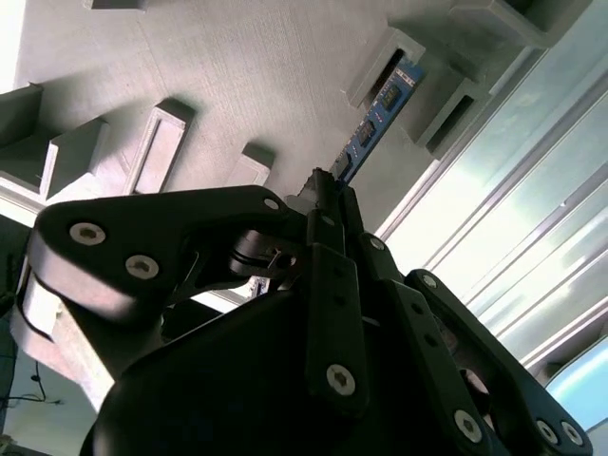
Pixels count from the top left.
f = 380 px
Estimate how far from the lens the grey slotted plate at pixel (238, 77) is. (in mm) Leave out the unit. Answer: 182
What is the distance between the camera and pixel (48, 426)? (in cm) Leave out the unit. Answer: 164.3
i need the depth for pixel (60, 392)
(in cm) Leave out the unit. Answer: 152.3
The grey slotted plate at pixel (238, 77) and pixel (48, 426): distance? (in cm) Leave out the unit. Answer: 206.0
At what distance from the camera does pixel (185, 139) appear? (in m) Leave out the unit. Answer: 0.200
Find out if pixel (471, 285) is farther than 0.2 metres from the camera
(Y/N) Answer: Y
